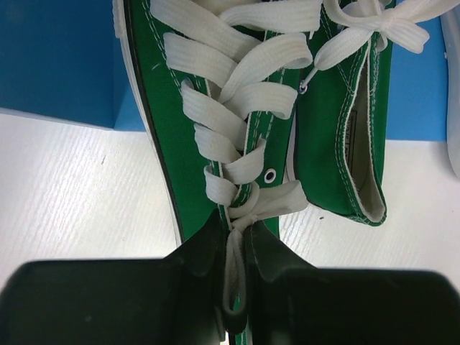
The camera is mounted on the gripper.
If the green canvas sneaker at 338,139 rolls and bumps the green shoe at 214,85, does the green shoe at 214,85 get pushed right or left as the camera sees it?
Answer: left
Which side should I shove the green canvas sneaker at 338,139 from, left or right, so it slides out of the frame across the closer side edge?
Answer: left
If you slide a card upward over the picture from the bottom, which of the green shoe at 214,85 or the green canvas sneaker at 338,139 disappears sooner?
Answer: the green canvas sneaker
